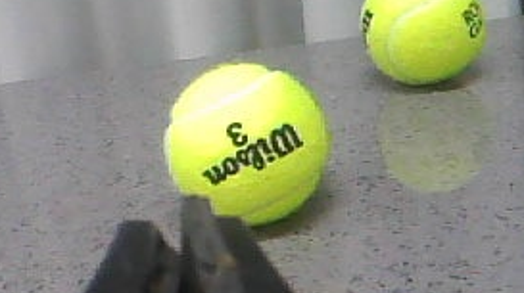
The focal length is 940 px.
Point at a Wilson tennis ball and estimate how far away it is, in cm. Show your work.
Pixel: (244, 146)
Edges: (170, 119), (323, 164)
Span in the image = √((323 - 170)² + (164 - 119)²) = 159 px
Physical span ≈ 6.4 cm
Depth = focal length × physical span / span in the image = 940 × 6.4 / 159 = 37.8 cm
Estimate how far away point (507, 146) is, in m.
0.434
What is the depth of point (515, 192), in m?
0.388
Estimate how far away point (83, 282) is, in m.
0.371
